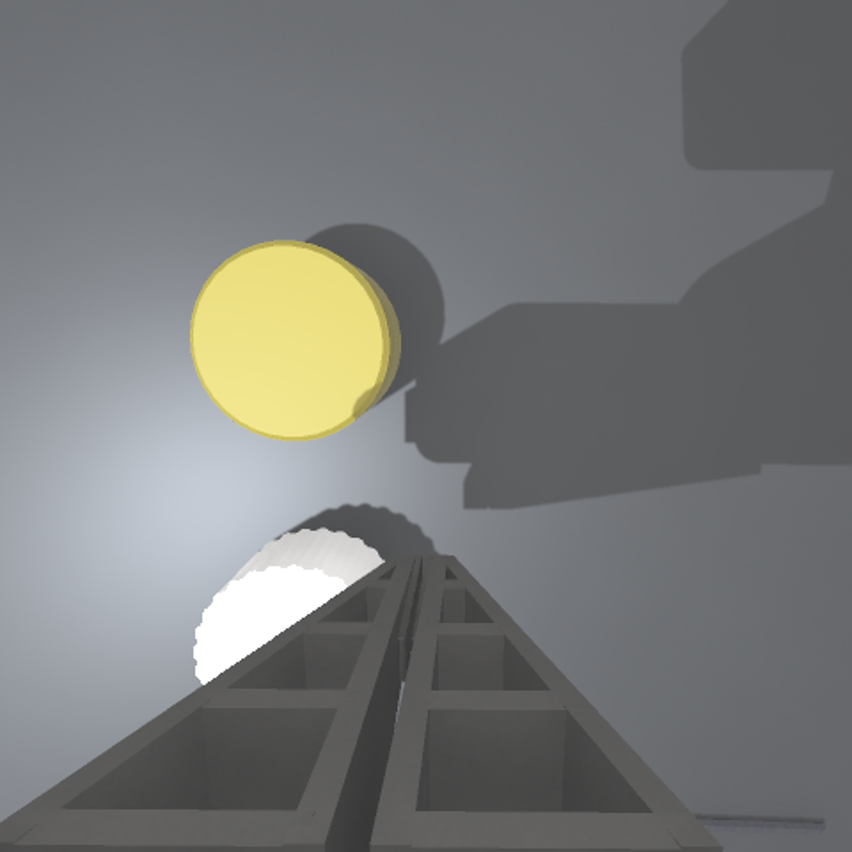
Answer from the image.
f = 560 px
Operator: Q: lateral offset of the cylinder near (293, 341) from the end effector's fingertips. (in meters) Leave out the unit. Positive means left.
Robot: +0.029
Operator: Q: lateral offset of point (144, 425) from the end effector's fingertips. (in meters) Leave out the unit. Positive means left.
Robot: +0.079
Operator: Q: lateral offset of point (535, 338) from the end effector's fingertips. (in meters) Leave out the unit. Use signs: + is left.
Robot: -0.028
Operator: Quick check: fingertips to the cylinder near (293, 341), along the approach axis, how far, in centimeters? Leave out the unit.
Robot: 0.8
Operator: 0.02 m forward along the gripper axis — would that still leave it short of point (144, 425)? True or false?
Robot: true
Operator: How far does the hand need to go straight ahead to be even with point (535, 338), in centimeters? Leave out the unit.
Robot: 3.3
